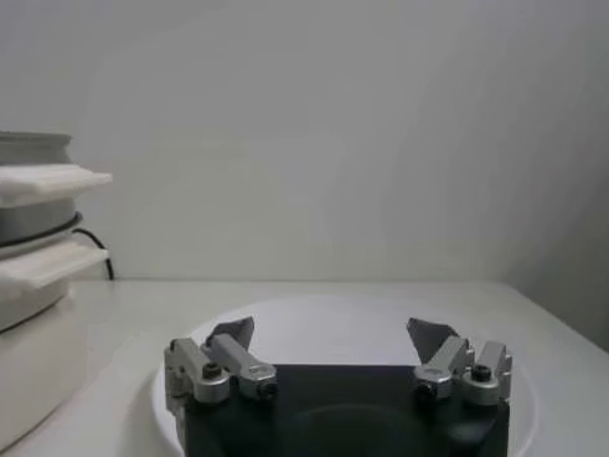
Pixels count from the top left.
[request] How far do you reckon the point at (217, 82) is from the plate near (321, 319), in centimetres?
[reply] 37.4 cm
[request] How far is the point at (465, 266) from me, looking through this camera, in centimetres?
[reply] 66.1 cm
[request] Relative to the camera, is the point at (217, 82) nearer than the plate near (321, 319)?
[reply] nope
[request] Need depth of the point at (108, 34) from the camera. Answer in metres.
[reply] 0.591 m
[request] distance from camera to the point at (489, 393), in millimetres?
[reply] 140 mm
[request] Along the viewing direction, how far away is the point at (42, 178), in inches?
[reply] 10.3 in
